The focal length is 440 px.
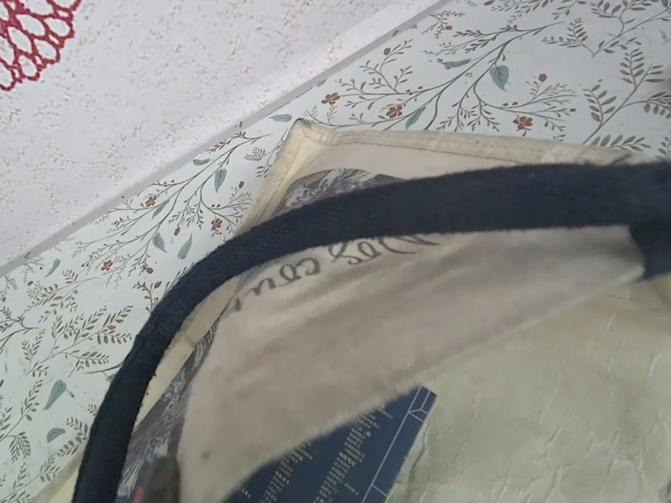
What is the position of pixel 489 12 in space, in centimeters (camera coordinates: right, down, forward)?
(15.0, -23.5, 52.3)

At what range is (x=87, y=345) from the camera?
41.5 centimetres

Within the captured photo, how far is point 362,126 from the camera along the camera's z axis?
48.3 centimetres

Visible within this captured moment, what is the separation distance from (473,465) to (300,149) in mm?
291

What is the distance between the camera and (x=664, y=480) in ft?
0.944

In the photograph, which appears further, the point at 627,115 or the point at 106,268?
the point at 106,268

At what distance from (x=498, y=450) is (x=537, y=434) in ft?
0.074

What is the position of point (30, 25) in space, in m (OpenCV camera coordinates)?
(-0.301, -0.215, 0.369)

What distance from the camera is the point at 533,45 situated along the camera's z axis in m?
0.481

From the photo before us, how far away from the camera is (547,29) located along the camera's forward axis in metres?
0.487

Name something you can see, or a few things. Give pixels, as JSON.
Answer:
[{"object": "dark-blue book", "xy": [337, 494]}, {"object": "navy strap", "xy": [445, 200]}]

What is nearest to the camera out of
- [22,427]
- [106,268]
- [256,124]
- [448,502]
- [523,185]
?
[523,185]

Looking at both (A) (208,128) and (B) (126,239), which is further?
(A) (208,128)

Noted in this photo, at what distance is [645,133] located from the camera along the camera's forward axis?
406 millimetres

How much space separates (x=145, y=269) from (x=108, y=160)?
165 mm

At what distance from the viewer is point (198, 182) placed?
0.505 metres

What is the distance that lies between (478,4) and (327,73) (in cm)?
16.4

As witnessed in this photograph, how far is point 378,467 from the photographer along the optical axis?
0.293 metres
